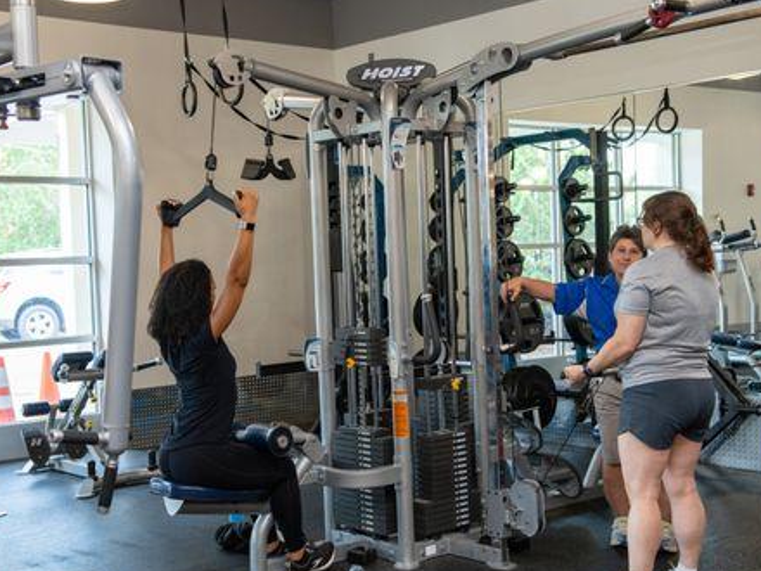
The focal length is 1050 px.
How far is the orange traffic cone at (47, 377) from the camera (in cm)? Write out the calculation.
Endpoints: (49, 351), (46, 401)
Actual span ≈ 36.4 cm
Span in the image = √((49 − 46)² + (401 − 351)²) = 50 px
Distance from the camera = focal length × actual span ÷ span in the image = 1050 × 36.4 ÷ 50 = 764.4 cm
